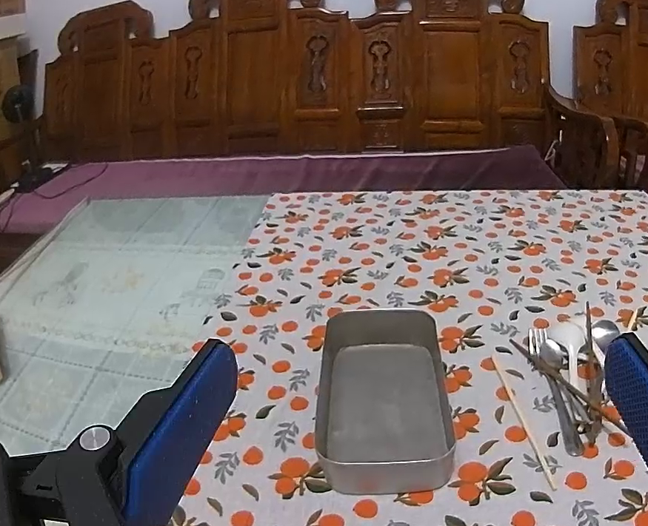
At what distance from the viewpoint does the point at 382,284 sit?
65.9 cm

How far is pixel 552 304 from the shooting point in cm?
56.8

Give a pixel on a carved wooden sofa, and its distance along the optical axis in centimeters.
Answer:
(346,109), 150.5 centimeters

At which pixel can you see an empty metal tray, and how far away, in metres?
[383,405], 0.467 metres

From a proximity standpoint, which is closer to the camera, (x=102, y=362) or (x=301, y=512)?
(x=301, y=512)

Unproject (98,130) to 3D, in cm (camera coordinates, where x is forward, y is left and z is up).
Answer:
(170.0, 97.9, 51.4)

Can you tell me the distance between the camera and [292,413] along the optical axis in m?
0.473

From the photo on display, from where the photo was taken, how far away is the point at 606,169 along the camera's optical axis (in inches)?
35.33

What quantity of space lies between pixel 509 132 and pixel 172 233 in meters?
1.149

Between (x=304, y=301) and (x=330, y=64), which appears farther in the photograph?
(x=330, y=64)

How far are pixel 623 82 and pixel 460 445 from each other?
59.94 inches

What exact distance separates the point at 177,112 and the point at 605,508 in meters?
1.731

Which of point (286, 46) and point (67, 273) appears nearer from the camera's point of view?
point (67, 273)

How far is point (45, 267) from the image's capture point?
31.32 inches

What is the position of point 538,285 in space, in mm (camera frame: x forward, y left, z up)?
(610, -308, -38)

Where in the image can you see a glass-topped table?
(88, 301)

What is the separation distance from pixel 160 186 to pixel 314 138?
0.557 metres

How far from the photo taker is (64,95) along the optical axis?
5.530 ft

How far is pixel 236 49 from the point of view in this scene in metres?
1.515

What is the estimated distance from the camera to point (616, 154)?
0.879 m
